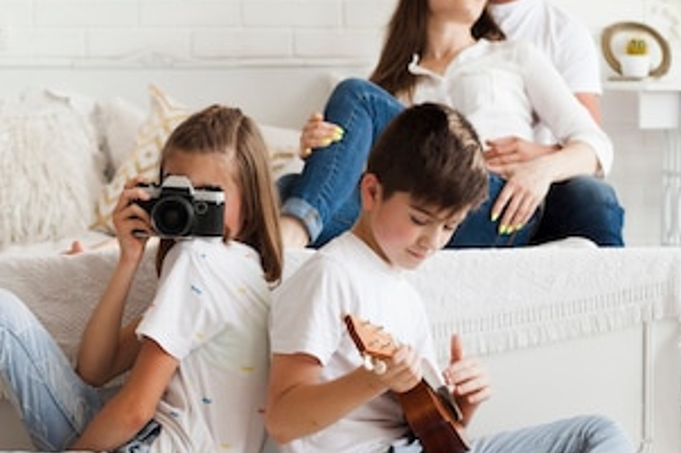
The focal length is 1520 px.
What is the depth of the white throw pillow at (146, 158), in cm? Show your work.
Edges: (167, 94), (107, 232)
Real size ~ 35.1 cm
Apparent size = sqrt((167 - 107)**2 + (232 - 94)**2) = 150 px
Depth = focal length * real size / apparent size = 1520 * 35.1 / 150 = 355.7 cm
